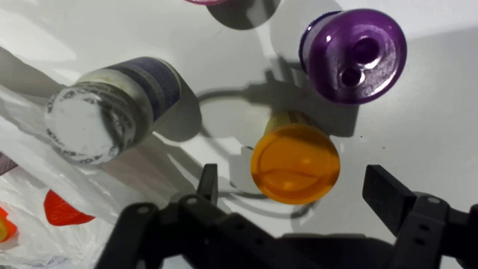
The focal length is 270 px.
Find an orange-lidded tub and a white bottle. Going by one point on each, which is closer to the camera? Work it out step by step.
Orange-lidded tub: at (295, 164), depth ≈ 16.2 cm
White bottle: at (112, 112), depth ≈ 12.6 cm
Depths: 12.6 < 16.2
Closer to the camera: white bottle
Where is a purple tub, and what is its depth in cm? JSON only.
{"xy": [356, 56], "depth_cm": 13.0}
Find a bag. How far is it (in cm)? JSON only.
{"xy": [74, 179], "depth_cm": 16.7}
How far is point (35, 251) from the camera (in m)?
0.284
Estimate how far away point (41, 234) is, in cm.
27.2
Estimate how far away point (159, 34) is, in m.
0.192
